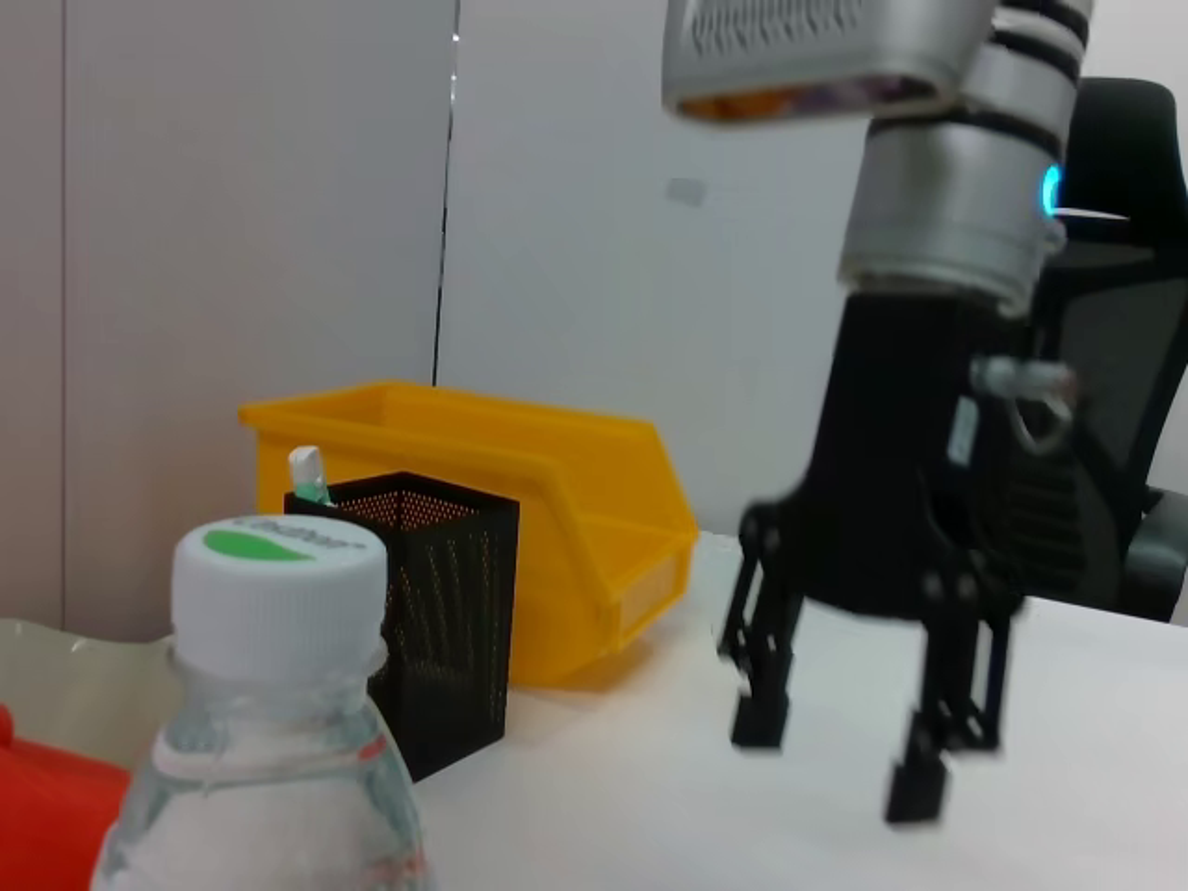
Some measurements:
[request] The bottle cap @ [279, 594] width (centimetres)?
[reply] 3.1 cm
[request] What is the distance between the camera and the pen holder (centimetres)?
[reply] 46.1 cm
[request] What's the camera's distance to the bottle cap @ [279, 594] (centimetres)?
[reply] 16.3 cm
